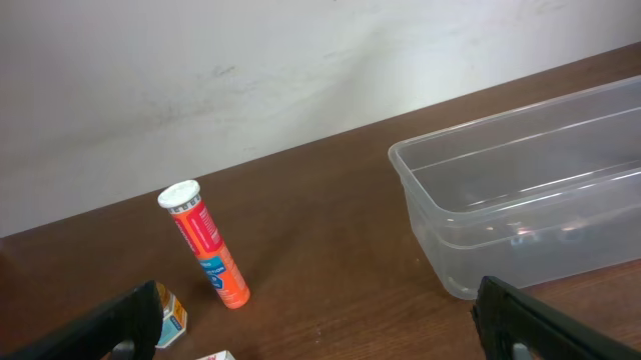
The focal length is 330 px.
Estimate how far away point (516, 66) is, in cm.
63.6
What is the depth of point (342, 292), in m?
0.309
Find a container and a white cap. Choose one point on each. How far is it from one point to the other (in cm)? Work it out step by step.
Container: pixel (522, 178), depth ~ 34.8 cm
White cap: pixel (183, 190), depth ~ 26.4 cm
Difference in the image plane ~ 32.9 cm
Depth difference = 34.8 - 26.4 = 8.4 cm
Distance = sqrt(difference in the image plane**2 + depth difference**2) = sqrt(32.9**2 + 8.4**2) = 34.0 cm
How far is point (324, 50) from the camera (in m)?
0.565
